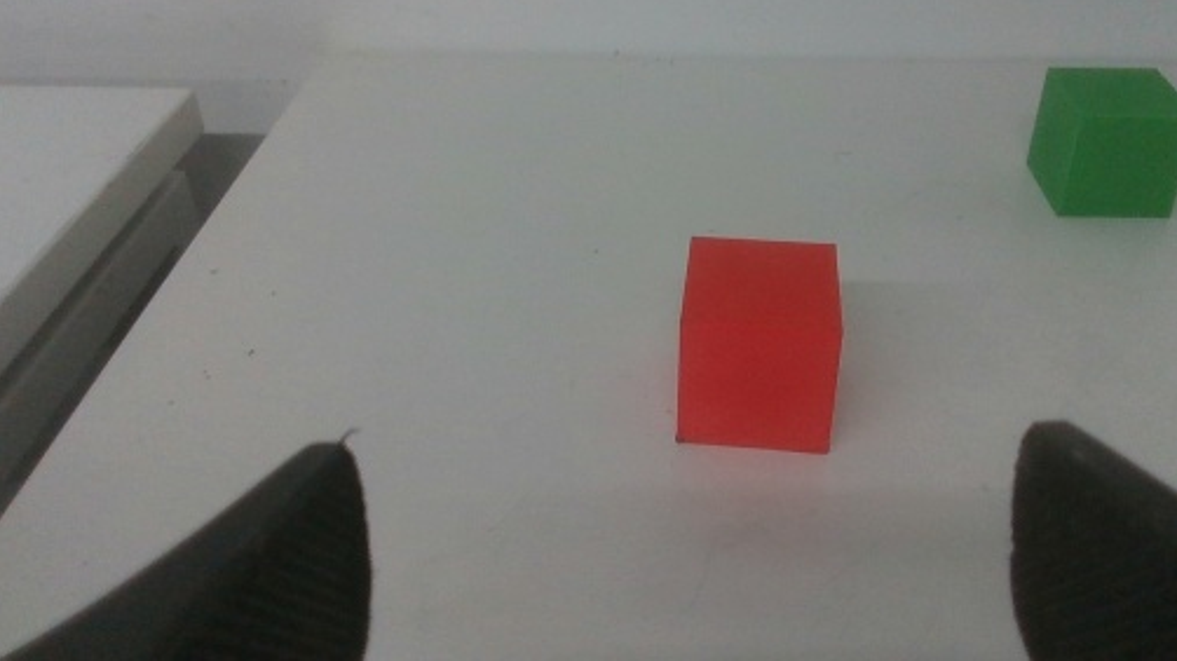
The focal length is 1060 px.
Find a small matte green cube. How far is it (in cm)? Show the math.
Pixel: (1112, 141)
Edge pixels: (1113, 69), (1113, 216)
Apparent span = 216 − 69 = 147 px
Physical span ≈ 6.9 cm
Depth = focal length × physical span / apparent span = 1060 × 6.9 / 147 = 49.8 cm
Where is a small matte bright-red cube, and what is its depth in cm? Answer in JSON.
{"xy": [760, 345], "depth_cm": 32.9}
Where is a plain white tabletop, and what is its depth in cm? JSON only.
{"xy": [493, 216], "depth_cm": 47.7}
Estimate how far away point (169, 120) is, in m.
0.56
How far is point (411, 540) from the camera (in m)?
0.32
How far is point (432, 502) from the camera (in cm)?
33.1
